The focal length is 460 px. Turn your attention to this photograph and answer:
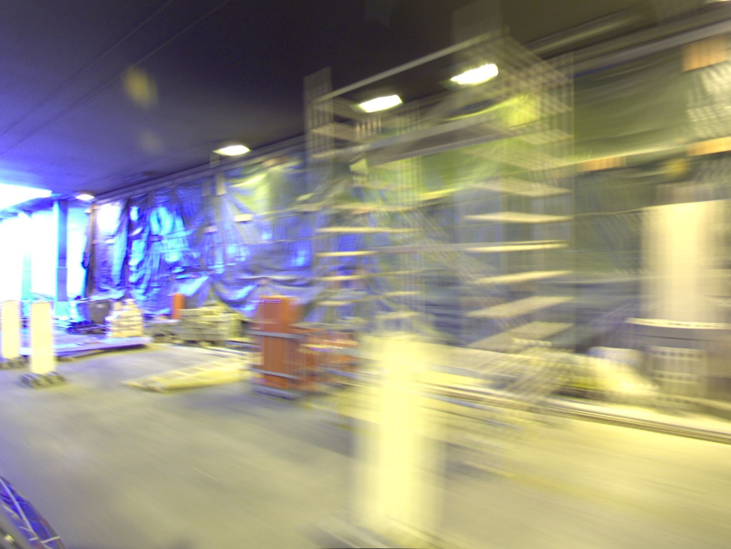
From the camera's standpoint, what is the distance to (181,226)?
12.9 metres

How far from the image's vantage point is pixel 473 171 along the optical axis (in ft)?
23.7

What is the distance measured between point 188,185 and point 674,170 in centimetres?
1176

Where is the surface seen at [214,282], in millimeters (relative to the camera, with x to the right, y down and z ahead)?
(-3928, 204, 11887)

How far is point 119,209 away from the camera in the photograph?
15433 millimetres

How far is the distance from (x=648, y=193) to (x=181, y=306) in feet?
36.4

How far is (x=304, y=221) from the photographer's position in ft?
32.0

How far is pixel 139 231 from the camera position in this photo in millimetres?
14674

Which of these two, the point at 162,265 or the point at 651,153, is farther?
the point at 162,265

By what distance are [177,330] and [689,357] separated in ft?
31.7

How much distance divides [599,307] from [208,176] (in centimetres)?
995

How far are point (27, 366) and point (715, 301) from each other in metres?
10.7

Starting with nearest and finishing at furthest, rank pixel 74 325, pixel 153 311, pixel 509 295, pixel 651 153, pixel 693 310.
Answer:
pixel 693 310 → pixel 651 153 → pixel 509 295 → pixel 153 311 → pixel 74 325

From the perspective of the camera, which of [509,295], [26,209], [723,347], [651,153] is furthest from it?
[26,209]

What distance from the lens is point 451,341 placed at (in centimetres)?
730

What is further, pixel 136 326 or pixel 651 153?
pixel 136 326

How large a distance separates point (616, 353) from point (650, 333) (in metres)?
0.49

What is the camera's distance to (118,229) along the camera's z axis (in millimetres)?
15409

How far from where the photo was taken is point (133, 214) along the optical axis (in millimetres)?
14779

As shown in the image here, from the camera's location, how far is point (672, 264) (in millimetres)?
5316

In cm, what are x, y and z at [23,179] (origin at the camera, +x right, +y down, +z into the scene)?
(-1000, -270, 1351)

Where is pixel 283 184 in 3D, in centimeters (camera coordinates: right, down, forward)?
(-185, -195, 1023)

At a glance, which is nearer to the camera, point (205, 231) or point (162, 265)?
point (205, 231)
